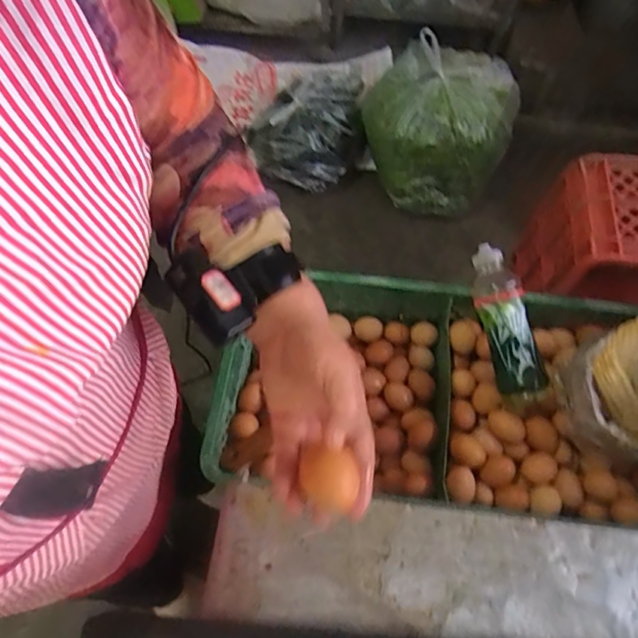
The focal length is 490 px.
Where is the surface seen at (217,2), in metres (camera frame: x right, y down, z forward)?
(-0.312, -0.976, 1.511)

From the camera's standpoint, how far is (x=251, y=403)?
29.25 inches

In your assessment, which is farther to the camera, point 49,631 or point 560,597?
point 49,631

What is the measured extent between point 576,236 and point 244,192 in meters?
0.585

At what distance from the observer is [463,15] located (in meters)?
1.529

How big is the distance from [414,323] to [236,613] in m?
0.541

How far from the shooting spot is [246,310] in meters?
0.346

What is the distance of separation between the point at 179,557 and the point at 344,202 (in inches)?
42.26

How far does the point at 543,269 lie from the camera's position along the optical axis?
33.33 inches

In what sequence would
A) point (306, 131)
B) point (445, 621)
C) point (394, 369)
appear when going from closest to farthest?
point (445, 621) → point (394, 369) → point (306, 131)

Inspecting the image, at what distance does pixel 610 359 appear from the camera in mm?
608

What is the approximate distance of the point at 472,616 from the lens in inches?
15.96

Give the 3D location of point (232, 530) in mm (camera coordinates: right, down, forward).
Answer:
(-77, 188, 436)

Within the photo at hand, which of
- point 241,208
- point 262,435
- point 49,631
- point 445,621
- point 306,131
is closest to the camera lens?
point 241,208

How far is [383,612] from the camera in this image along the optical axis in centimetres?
40.5

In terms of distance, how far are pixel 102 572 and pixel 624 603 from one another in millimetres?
543

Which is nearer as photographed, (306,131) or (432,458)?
(432,458)

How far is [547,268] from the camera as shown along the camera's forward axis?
83.6 cm

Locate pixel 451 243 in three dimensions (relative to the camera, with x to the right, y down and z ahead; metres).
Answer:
(0.377, -0.216, 1.397)

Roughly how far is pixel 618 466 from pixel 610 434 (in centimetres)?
14.0

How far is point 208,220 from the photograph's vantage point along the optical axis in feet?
1.174

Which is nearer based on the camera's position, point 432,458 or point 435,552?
point 435,552

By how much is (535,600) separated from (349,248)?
1226 mm
